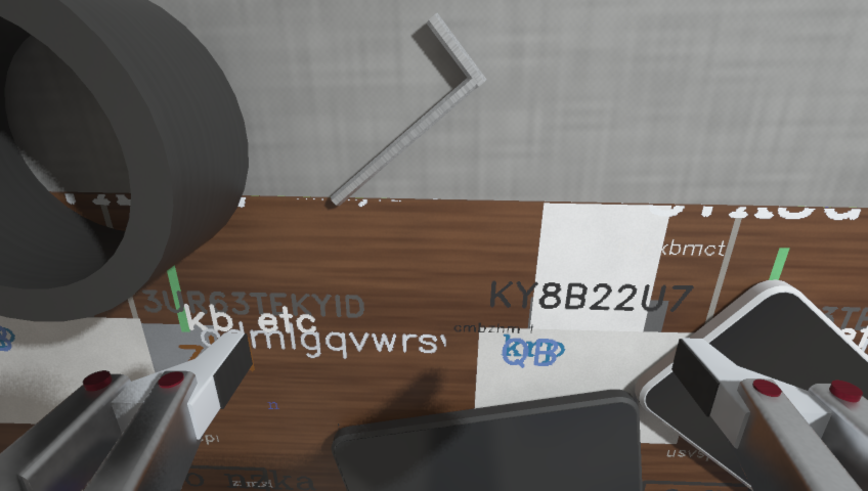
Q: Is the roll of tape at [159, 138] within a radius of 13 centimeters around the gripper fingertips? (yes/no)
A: Yes
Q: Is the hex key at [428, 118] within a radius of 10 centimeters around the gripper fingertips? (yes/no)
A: Yes
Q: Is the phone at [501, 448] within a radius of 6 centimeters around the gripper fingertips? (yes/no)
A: No
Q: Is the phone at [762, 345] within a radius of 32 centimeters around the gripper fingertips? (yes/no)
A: Yes
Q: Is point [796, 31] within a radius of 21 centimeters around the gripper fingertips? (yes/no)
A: Yes
